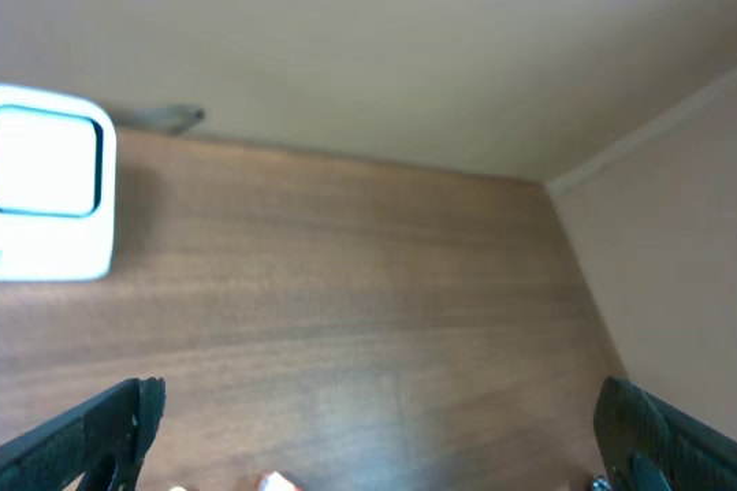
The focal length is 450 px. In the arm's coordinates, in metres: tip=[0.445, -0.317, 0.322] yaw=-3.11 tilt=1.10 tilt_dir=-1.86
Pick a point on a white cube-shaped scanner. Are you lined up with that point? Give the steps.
White cube-shaped scanner: pixel (38, 140)
Spot straight below the gripper: (142, 481)
Error right in the picture: about -0.136 m
Error up in the picture: about 0.209 m
Picture right, in the arm's axes = (cos(yaw), sin(yaw)) = (cos(-3.11), sin(-3.11)) = (-1.000, -0.032)
Picture up, in the arm's axes = (-sin(yaw), cos(yaw)) = (0.032, -1.000)
Move = error right * picture right + error up * picture up = -0.136 * (-1.000, -0.032) + 0.209 * (0.032, -1.000) = (0.143, -0.205) m
Goal = tip + move = (0.445, -0.317) + (0.143, -0.205) = (0.588, -0.522) m
Length of the move = sqrt(0.143^2 + (-0.205)^2) = 0.250 m
Lined up (within 0.02 m)? 0.250 >= 0.02, so no
